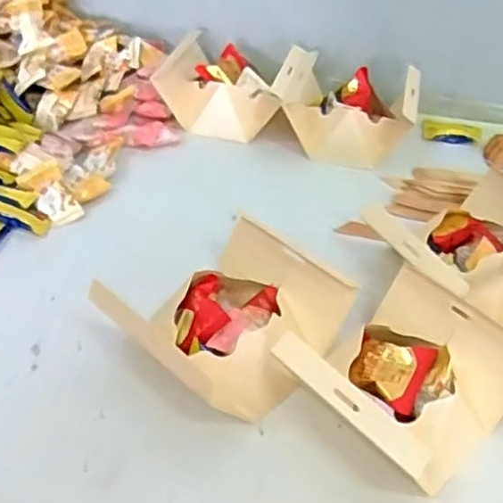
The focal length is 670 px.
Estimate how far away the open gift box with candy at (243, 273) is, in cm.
51.2
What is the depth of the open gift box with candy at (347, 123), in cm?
76.9
